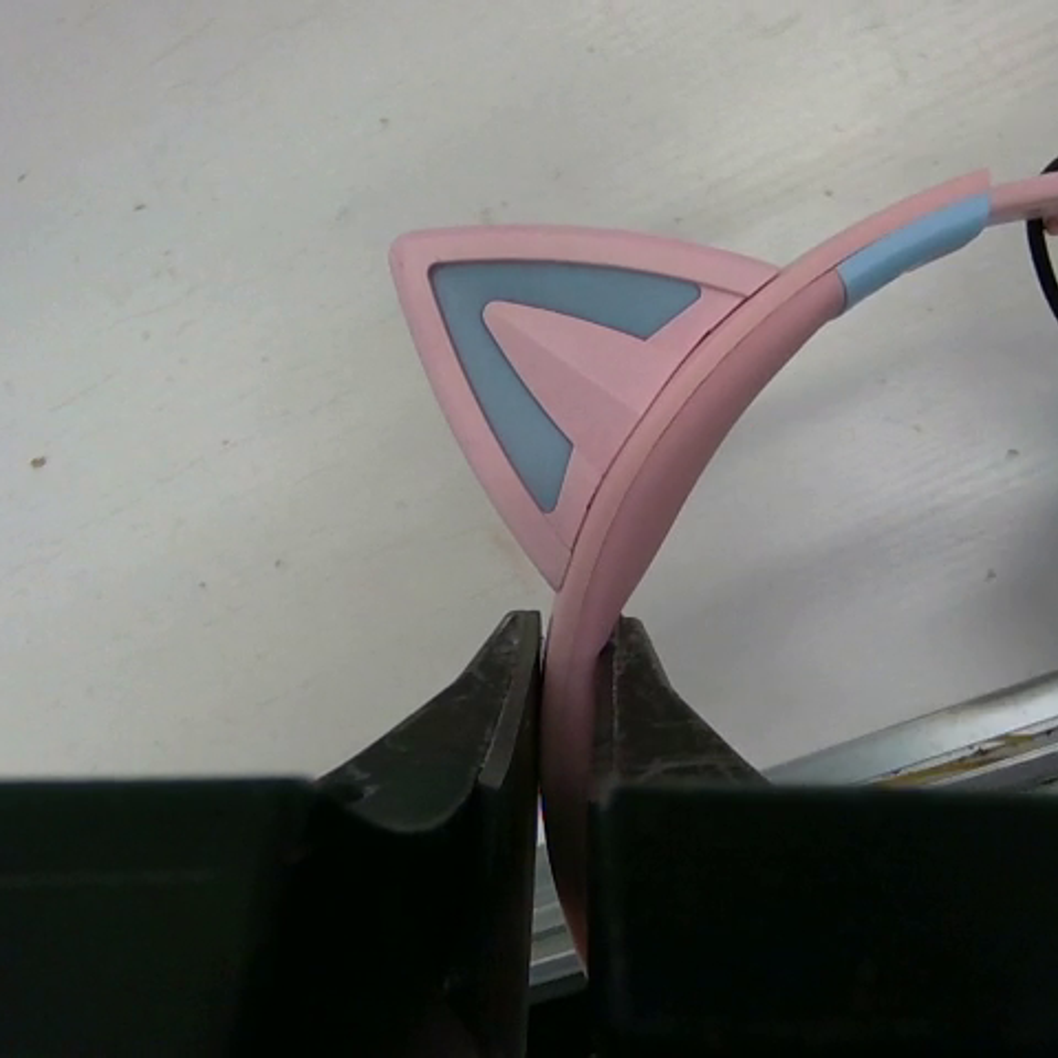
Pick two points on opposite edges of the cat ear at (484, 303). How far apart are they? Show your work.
Actual span ≈ 4.1 cm
Opposite edges: (397, 243), (644, 414)
Span in the image = √((644 − 397)² + (414 − 243)²) = 300 px
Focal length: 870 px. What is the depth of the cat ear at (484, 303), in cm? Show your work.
Distance from the camera = focal length × actual span ÷ span in the image = 870 × 4.1 ÷ 300 = 11.9 cm
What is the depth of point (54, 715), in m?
0.350
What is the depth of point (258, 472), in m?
0.308
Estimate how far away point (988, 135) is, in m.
0.240
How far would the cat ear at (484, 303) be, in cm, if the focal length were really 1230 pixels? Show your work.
Distance from the camera = focal length × actual span ÷ span in the image = 1230 × 4.1 ÷ 300 = 16.8 cm
